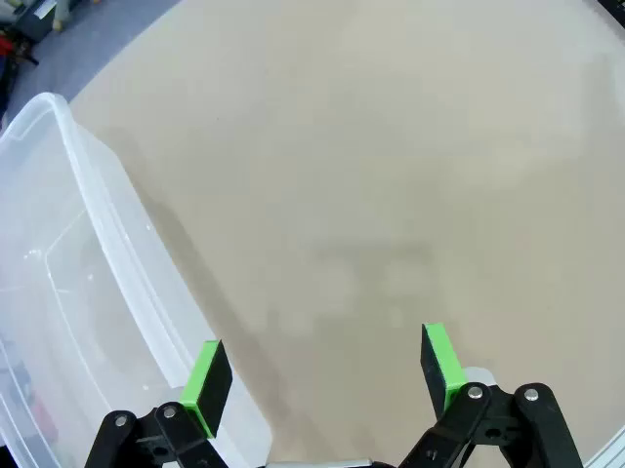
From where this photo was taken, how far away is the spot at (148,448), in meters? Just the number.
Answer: 0.089
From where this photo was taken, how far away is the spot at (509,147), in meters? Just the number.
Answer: 0.241
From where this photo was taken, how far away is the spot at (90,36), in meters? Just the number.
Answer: 1.349
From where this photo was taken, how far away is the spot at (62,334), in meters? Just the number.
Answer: 0.288
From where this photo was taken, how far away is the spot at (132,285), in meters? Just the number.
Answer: 0.170
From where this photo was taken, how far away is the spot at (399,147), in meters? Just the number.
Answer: 0.256
